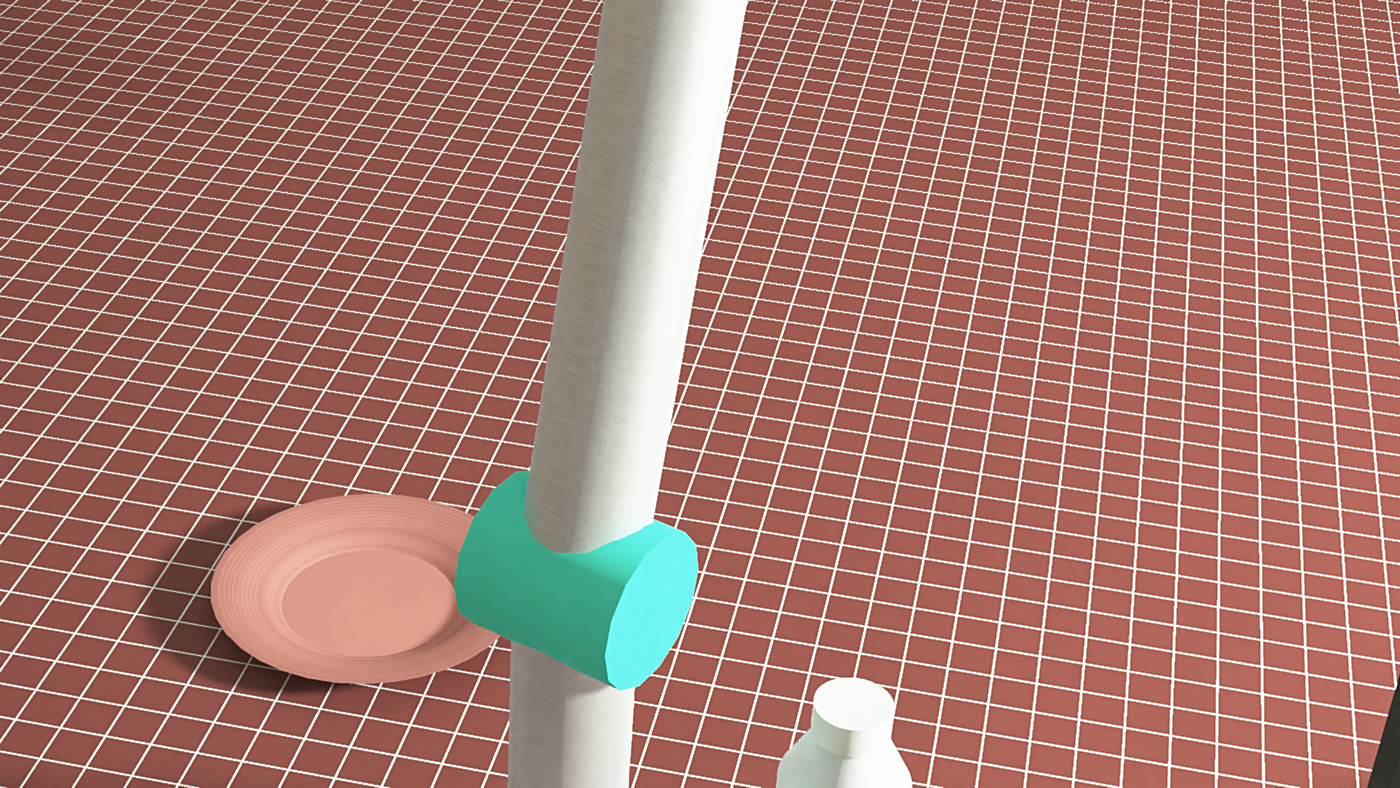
**How far into the scene is the spot at 535,499, counting from the camera?**
31.7 inches

**How much distance lies between the spot at 535,499 and the plate at 350,590, point to point?**
12.2 inches

**Could you estimate how far the plate at 350,590 is from the camera?**
43.0 inches

**Please determine how far apart the spot at 251,551 and the spot at 889,753 are.**
14.5 inches

**What depth does the camera see the spot at 429,576 at?**
43.5 inches

**Estimate the distance between the camera and the spot at 411,501.**
44.7 inches

**How far is the spot at 429,576 located from the spot at 410,623?**
1.4 inches

**Which is closer to the camera if you compare the spot at 410,623 and the spot at 889,753?**
The spot at 889,753

